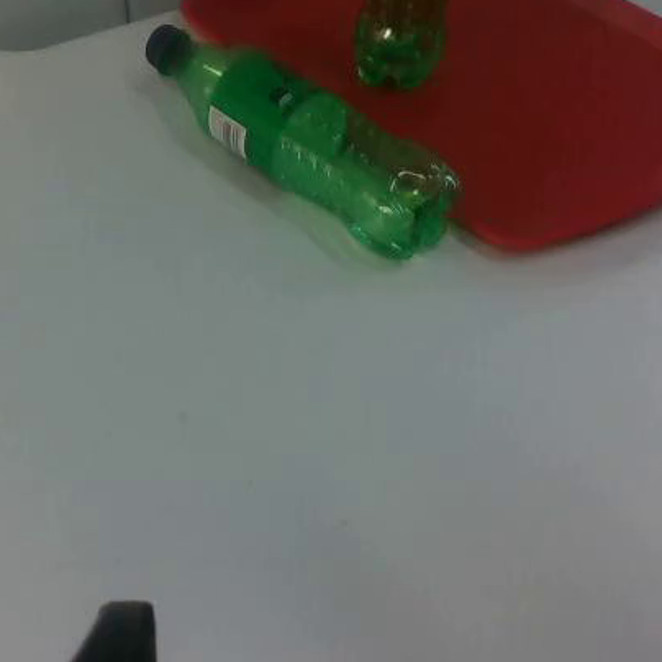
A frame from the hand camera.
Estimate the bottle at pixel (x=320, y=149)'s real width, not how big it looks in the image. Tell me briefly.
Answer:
Looks like 2.2 inches.
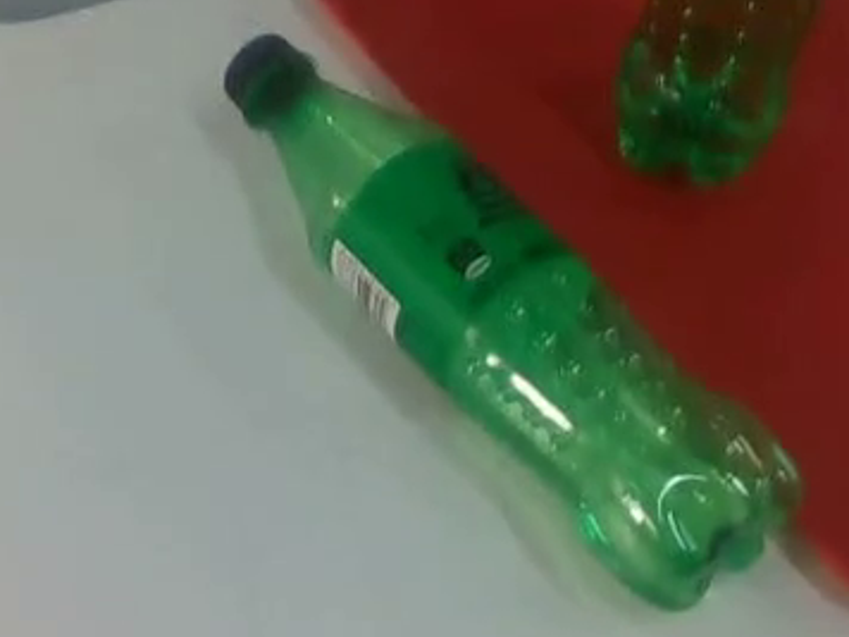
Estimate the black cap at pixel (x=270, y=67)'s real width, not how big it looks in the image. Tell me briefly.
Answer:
Looks like 1.1 inches.
